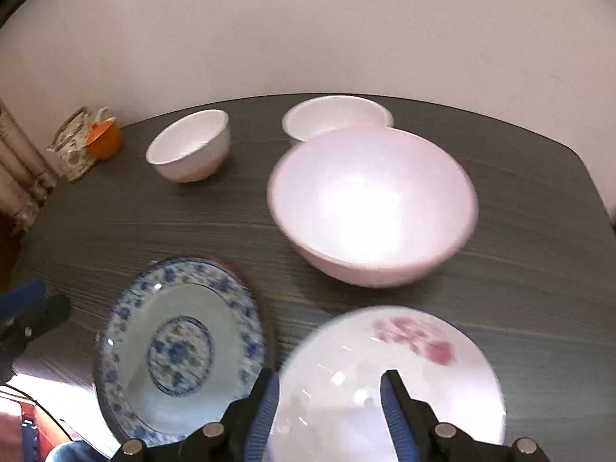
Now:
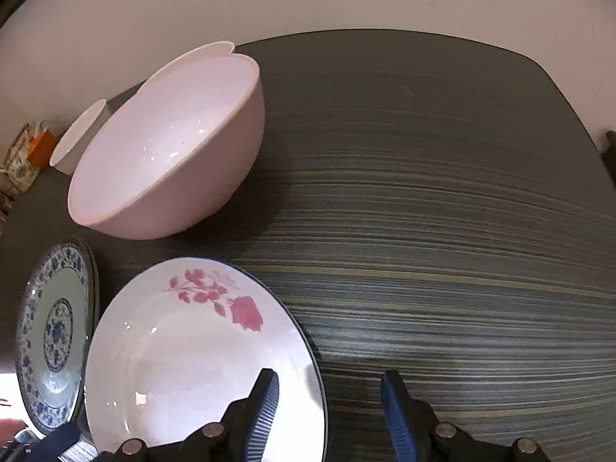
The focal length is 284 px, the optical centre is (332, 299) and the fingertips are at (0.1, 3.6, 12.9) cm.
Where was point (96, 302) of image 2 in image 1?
[270, 332]
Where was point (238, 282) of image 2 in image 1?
[441, 330]
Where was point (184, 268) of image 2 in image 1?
[390, 314]
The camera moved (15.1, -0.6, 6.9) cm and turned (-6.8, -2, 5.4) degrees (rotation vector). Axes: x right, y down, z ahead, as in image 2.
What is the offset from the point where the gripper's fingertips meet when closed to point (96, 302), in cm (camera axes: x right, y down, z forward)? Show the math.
Same point in image 1: (270, 332)
Lens distortion: too large to triangulate
Depth ≈ 16.4 cm
Right of the camera ≈ -18.4 cm
Down from the camera ≈ 0.2 cm
From the fingertips = (right, down, depth) − fingertips = (-18.4, 0.2, 16.4) − (0.1, 3.6, 12.9) = (-18.5, -3.4, 3.5) cm
Would the fingertips close on that exact spot? no
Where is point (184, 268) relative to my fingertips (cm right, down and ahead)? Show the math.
Same point in image 1: (390, 314)
Lens distortion: too large to triangulate
Depth ≈ 14.2 cm
Right of the camera ≈ -8.3 cm
Down from the camera ≈ -1.8 cm
From the fingertips = (right, down, depth) − fingertips = (-8.3, -1.8, 14.2) − (0.1, 3.6, 12.9) = (-8.4, -5.4, 1.3) cm
Would the fingertips close on that exact spot? no
